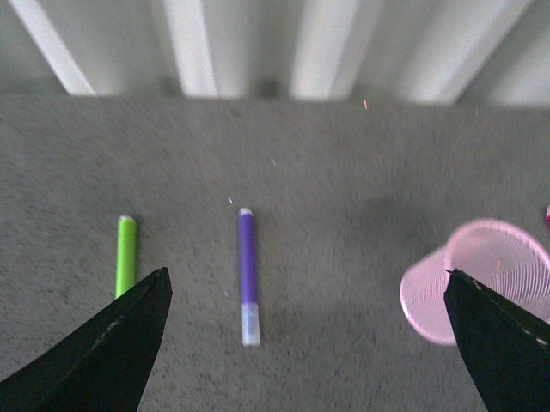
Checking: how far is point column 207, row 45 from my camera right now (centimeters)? approx. 37.0 cm
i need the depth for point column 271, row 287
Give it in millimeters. approx. 338 mm
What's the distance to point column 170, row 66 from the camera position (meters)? approx. 0.449 m
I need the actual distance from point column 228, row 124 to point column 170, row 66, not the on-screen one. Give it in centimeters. approx. 11.5 cm
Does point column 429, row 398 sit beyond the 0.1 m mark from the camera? yes
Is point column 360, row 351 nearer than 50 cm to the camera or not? yes
